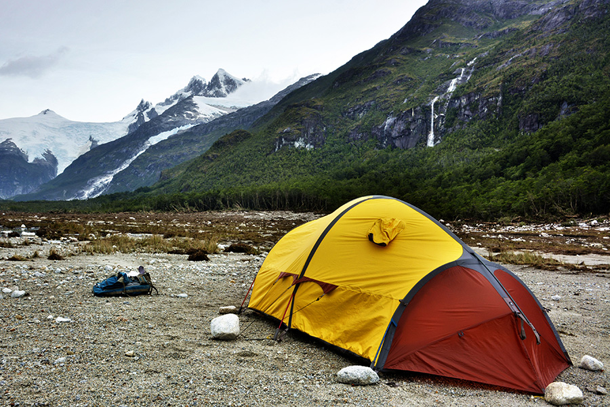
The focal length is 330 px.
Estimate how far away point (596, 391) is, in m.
4.24
